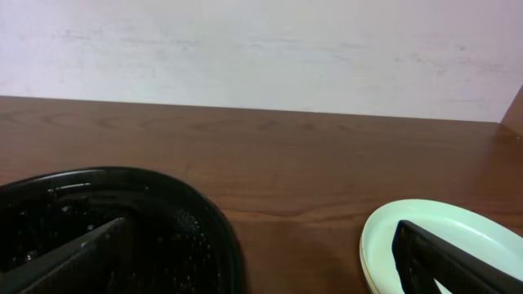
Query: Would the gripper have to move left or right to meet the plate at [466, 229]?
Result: right
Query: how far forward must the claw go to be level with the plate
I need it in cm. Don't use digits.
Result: seventeen centimetres
